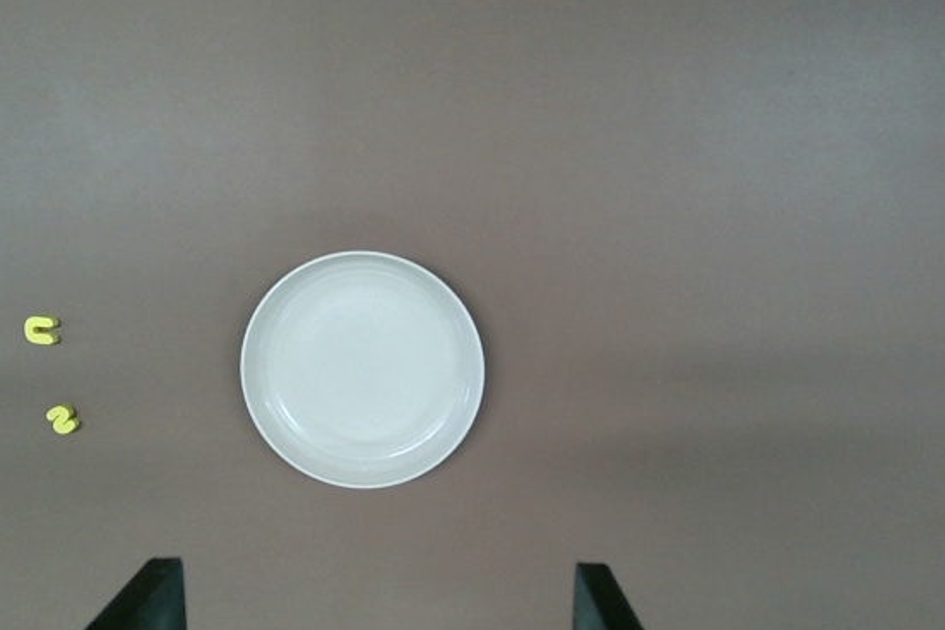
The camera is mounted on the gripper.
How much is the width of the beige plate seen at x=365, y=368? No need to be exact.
Looks like 20 centimeters.
